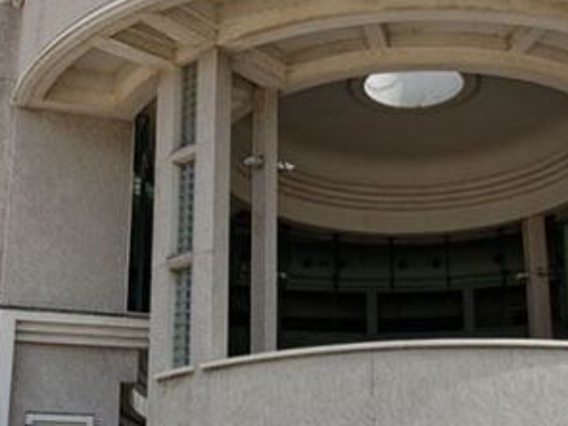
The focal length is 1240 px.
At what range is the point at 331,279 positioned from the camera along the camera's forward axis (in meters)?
26.5

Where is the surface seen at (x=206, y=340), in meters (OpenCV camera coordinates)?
(-0.95, 1.57, 15.59)

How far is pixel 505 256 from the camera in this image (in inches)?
1021

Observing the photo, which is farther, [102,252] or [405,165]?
[405,165]

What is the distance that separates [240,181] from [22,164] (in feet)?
17.3

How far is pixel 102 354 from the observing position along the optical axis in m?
18.5

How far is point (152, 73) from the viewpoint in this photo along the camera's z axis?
17927 mm

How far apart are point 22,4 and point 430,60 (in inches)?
254

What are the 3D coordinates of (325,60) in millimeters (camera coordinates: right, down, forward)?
(585, -2170, 17676)

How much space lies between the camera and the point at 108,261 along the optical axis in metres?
18.9

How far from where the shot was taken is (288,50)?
1772 cm

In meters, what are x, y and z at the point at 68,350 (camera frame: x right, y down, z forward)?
(-3.08, 1.96, 18.34)

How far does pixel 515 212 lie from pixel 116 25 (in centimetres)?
1074

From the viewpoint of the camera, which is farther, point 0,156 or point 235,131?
point 235,131

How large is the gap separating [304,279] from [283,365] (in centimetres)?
1170

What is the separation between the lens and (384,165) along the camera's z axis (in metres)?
25.4

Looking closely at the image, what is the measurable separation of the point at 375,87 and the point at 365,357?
953 centimetres

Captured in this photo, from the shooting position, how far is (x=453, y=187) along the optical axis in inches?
996

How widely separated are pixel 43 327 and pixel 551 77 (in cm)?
816

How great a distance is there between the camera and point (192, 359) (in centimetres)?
1551
